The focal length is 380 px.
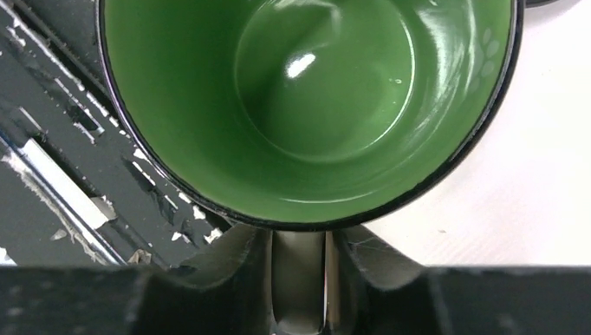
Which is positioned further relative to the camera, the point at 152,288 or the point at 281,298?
the point at 281,298

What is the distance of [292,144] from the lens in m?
0.14

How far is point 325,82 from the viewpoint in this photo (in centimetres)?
13.9

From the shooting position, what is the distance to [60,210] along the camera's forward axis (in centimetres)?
23.3

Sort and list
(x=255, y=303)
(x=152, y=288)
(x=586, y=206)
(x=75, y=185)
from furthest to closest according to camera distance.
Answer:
(x=75, y=185), (x=586, y=206), (x=255, y=303), (x=152, y=288)

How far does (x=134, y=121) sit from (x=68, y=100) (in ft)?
0.55

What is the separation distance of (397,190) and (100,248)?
0.21 m

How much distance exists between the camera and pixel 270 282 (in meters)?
0.11

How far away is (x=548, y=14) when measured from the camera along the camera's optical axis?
7.23 inches

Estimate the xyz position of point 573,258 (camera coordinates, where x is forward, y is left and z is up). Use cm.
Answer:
(19.6, -14.8, -4.8)

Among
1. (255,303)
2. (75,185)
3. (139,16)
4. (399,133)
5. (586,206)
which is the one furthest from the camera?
(75,185)

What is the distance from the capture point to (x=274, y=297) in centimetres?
11.2

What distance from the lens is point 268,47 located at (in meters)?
0.14

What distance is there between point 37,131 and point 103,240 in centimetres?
7.8

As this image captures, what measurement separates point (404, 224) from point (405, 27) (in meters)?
0.12

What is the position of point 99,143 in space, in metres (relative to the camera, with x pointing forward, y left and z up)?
(0.227, 0.118, 0.014)

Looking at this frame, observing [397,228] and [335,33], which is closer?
[335,33]

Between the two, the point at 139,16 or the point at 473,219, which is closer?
the point at 139,16

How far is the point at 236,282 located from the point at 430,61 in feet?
0.31

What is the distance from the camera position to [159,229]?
0.23 metres

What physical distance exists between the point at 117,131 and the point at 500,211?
0.22 metres

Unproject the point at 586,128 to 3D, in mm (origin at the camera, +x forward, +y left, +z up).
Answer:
(188, -150, 20)

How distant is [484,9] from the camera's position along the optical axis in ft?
0.30
